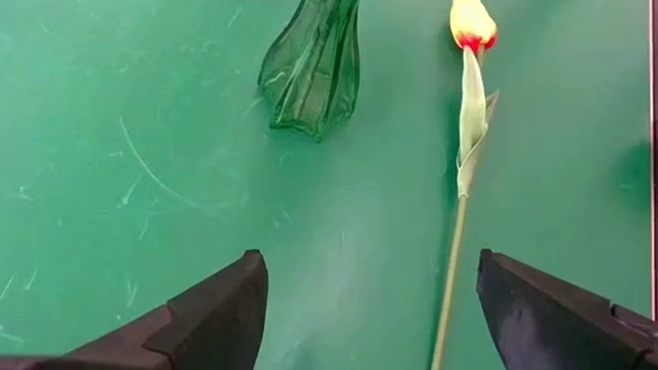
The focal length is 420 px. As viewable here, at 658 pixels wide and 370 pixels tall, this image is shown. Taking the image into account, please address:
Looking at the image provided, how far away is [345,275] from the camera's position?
25.0 centimetres

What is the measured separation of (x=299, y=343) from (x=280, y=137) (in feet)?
0.420

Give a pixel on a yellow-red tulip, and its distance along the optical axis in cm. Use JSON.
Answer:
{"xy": [471, 23], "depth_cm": 30.9}

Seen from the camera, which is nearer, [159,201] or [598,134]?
[159,201]

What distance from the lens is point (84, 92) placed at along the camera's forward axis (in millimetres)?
259

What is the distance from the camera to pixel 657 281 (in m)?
0.293

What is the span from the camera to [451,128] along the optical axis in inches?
11.96

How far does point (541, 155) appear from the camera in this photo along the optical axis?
0.312 m

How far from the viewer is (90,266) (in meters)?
0.224

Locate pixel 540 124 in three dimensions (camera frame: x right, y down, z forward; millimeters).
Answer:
(165, -47, 322)

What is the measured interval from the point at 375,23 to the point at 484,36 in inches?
3.25

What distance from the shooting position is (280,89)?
255 mm

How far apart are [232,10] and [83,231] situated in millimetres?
179

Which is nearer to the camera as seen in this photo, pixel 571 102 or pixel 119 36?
pixel 119 36

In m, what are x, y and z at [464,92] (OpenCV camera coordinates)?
(0.094, -0.065, 0.290)

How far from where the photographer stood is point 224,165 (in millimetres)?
260

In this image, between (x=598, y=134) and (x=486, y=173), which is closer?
(x=486, y=173)

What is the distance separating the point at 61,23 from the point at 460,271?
0.302 m
